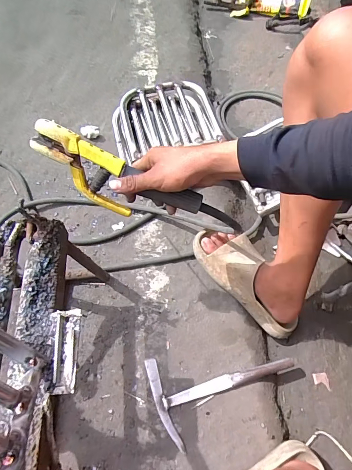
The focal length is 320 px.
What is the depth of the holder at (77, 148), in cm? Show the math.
Endpoints: (34, 128), (198, 209)
True span ~ 27.1 cm
Span in the image = sqrt((198 - 34)**2 + (209 - 128)**2) = 183 px
Depth = focal length * true span / span in the image = 320 * 27.1 / 183 = 47.4 cm
